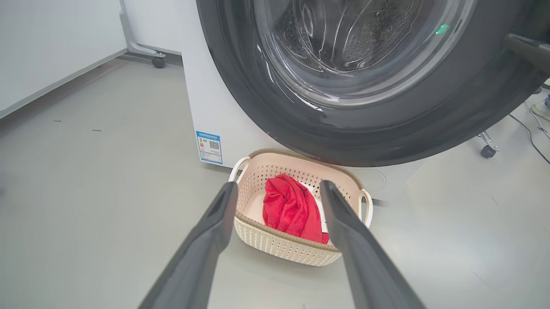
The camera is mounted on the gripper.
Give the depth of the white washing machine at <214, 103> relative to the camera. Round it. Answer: It's about 46 cm away.
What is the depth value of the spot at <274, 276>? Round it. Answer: It's roughly 44 cm from the lens.
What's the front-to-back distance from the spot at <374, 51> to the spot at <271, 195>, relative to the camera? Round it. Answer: 8 cm, approximately.
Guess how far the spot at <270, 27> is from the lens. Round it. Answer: Estimated at 36 cm.
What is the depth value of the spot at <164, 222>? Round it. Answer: About 45 cm from the camera.
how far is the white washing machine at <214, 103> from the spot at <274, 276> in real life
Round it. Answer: Somewhere around 39 cm.
